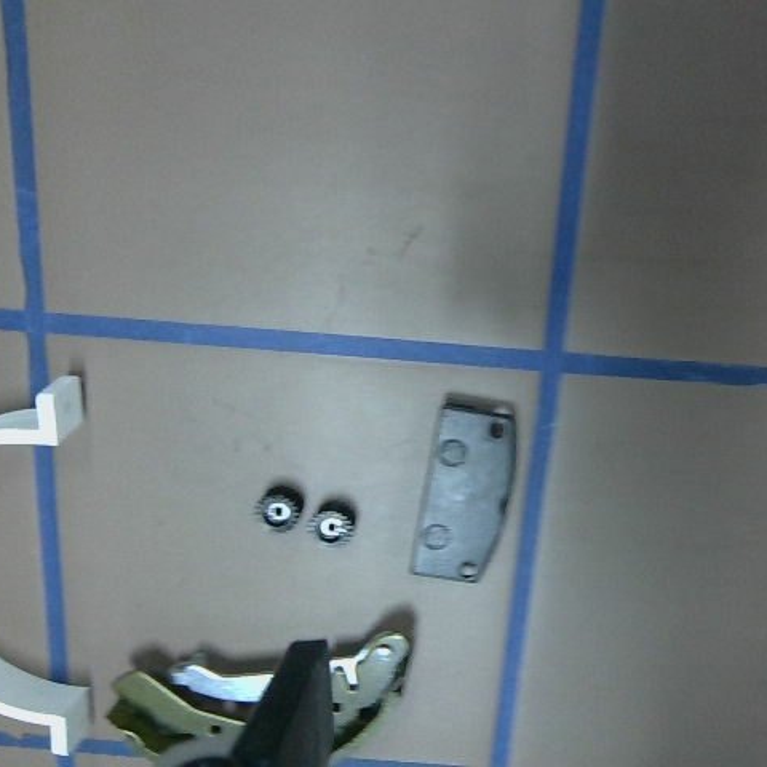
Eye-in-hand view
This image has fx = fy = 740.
how far ahead of the gripper tips is the small black bearing gear at pixel (278,507) along its axis
Roughly is fine. Tell me briefly. Something like 20 cm.
Where does the small black bearing gear at pixel (278,507) sit, left or right, with respect to the gripper? Tell me briefly. Looks like left.
